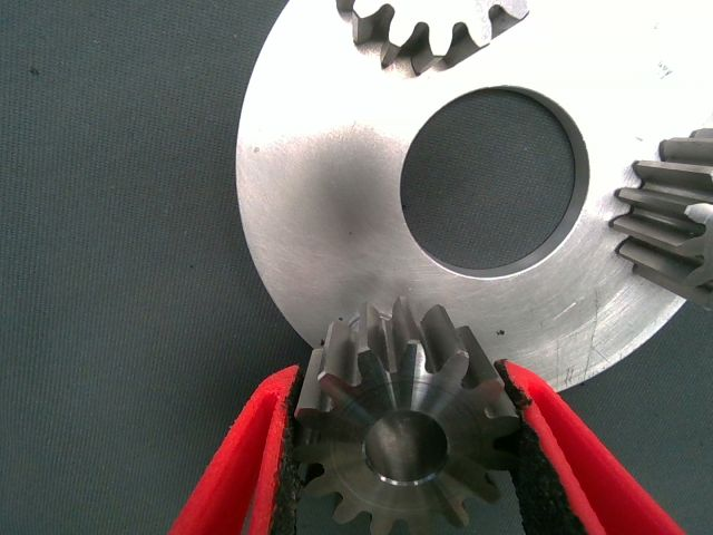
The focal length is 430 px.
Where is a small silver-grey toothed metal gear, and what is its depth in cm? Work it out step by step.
Location: (403, 429)
Edge pixels: (300, 395), (494, 441)
Size in pixels = √((494 - 300)² + (441 - 395)²) = 199 px
Physical size ≈ 3.7 cm
Depth = focal length · physical size / size in pixels = 430 · 3.7 / 199 = 8.0 cm
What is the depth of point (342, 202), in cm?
10.9
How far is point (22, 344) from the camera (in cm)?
12.4
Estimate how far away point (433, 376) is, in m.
0.08
